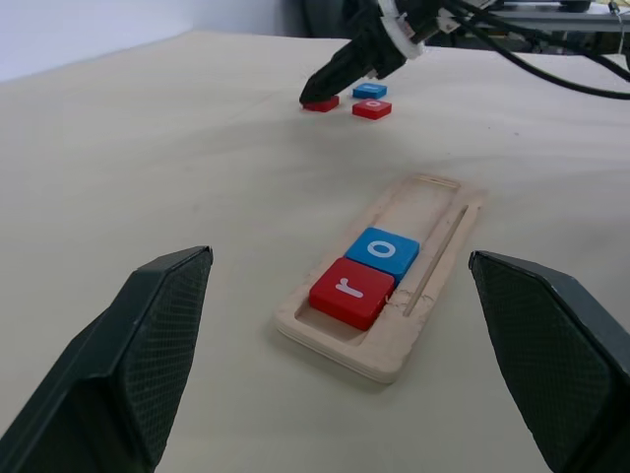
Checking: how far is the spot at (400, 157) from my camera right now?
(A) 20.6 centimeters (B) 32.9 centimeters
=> (B)
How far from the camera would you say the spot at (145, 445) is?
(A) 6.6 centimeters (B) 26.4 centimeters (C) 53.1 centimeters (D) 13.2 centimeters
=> (A)
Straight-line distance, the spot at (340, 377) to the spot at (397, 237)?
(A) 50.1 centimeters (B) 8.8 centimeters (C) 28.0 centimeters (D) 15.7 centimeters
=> (B)
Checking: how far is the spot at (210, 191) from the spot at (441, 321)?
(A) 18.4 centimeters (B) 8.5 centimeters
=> (A)
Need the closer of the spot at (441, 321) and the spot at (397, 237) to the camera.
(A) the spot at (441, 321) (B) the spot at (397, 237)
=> (A)
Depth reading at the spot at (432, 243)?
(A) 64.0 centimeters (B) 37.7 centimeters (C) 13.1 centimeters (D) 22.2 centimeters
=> (D)
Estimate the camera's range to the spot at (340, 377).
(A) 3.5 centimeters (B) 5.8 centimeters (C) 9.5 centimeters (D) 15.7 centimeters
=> (D)
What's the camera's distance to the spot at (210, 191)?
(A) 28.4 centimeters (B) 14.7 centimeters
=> (A)
